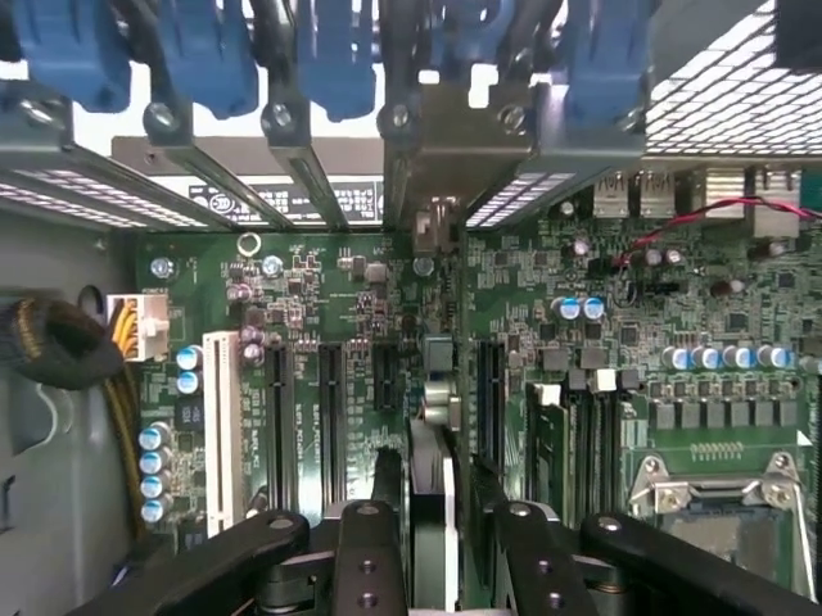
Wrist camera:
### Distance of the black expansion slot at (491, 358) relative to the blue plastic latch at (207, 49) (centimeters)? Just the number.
14.6

